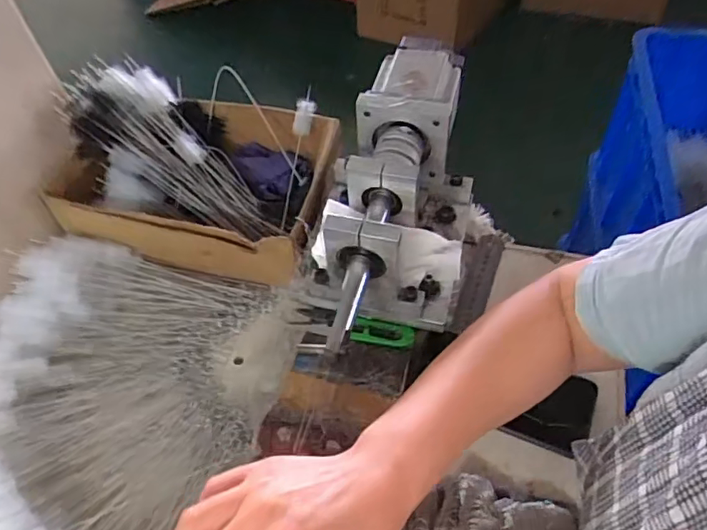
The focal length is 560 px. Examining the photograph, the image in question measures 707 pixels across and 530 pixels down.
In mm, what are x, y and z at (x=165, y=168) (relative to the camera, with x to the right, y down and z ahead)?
(-206, -106, 617)

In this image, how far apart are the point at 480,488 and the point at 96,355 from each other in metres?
0.370

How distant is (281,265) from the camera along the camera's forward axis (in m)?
0.577

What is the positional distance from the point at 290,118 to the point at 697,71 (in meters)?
0.593

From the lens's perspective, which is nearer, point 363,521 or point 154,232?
point 363,521

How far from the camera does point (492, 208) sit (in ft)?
6.498

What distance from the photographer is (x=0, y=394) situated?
0.481m

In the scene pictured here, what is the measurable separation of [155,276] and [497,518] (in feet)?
1.307

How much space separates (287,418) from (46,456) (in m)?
0.203

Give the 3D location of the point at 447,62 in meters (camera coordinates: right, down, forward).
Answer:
(0.092, -0.199, 0.552)

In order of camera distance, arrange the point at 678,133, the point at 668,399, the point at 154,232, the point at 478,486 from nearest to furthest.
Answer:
the point at 668,399, the point at 478,486, the point at 154,232, the point at 678,133

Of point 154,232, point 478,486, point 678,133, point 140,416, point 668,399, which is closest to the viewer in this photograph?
point 668,399

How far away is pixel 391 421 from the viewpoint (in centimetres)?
33.9

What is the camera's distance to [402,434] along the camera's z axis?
0.326m

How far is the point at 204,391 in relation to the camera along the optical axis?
1.773 feet

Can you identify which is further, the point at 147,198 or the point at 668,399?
the point at 147,198

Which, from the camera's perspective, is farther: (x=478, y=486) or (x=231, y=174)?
(x=231, y=174)

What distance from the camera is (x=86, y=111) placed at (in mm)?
596

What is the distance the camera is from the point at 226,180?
0.639m

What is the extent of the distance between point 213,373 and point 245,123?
0.306m

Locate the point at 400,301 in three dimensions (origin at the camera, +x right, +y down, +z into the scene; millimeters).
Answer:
(40, 31, 480)

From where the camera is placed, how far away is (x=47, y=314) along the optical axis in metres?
0.544

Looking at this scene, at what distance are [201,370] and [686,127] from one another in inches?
30.07
